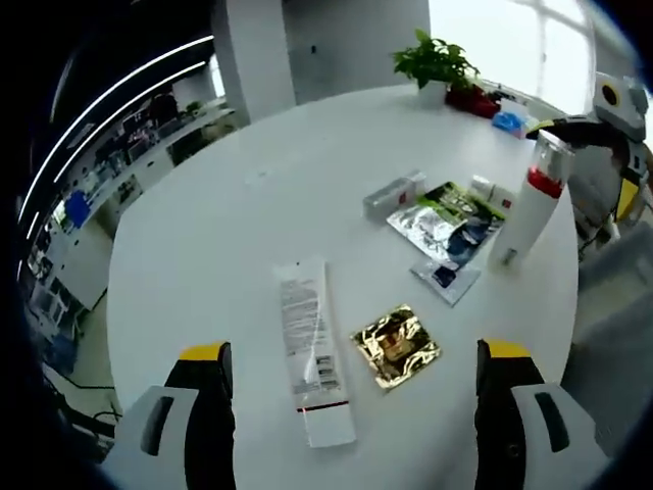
range to pixel <371, 374>	16cm
range to pixel <238, 423>	13cm
range to pixel <265, 103>	198cm
